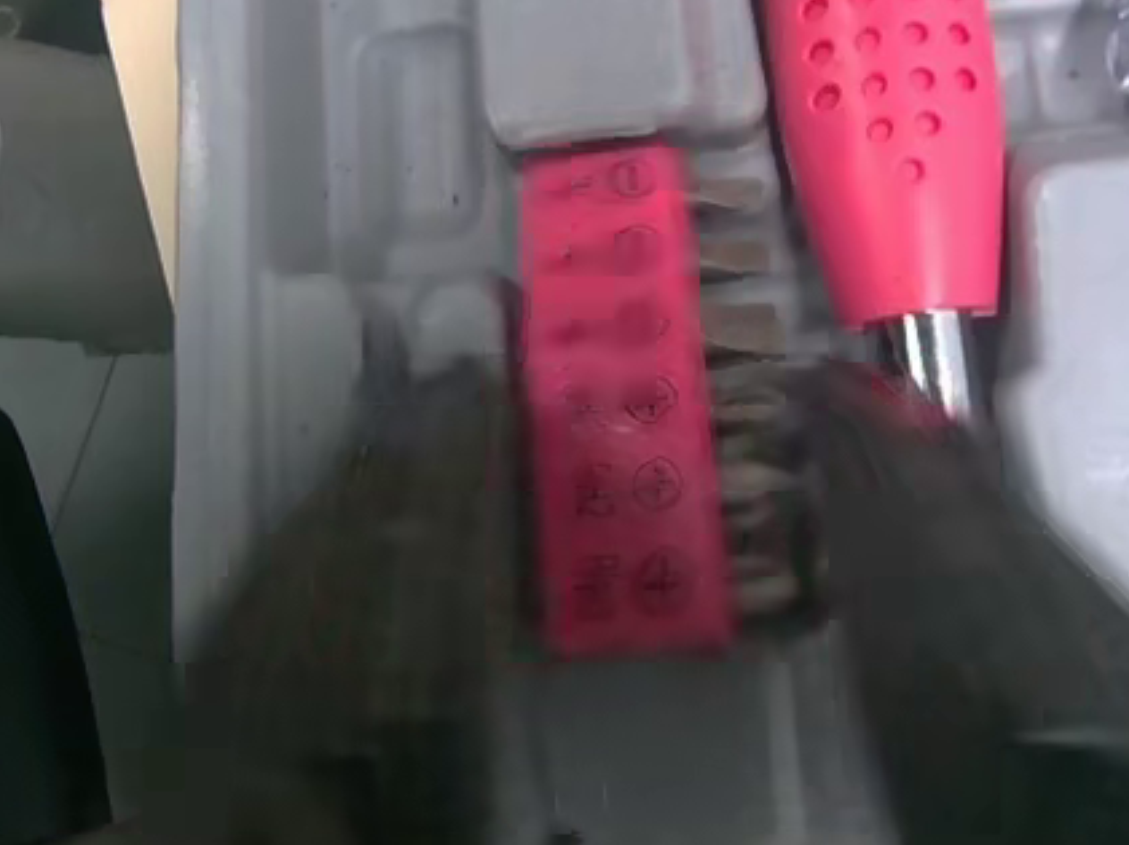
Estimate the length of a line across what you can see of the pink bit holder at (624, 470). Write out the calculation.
Actual size ≈ 4.7 cm
Opposite edges: (595, 151), (641, 650)
Apparent size = √((641 − 595)² + (650 − 151)²) = 501 px
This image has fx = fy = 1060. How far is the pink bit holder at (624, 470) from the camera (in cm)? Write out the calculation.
Depth = focal length × actual size / apparent size = 1060 × 4.7 / 501 = 9.9 cm
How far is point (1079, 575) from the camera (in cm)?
6.9
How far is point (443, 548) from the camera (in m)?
0.070
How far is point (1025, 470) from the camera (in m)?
0.093
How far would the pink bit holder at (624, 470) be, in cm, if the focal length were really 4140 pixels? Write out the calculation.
Depth = focal length × actual size / apparent size = 4140 × 4.7 / 501 = 38.8 cm
